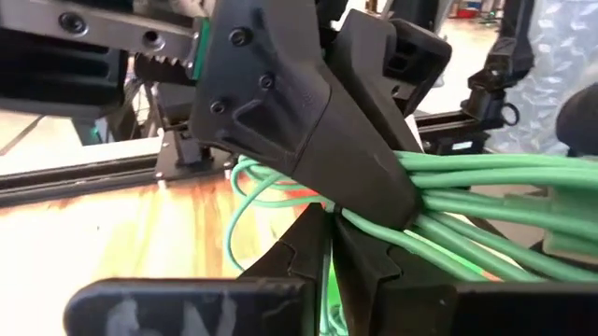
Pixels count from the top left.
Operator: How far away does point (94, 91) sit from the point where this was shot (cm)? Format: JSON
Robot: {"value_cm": 10}
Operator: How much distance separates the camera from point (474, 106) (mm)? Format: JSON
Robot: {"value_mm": 574}
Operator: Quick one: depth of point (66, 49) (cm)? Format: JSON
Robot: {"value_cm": 9}
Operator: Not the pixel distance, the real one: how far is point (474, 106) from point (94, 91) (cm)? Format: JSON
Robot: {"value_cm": 63}
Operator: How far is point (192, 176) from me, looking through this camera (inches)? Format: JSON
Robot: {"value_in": 21}
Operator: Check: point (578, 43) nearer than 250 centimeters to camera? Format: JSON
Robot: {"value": true}
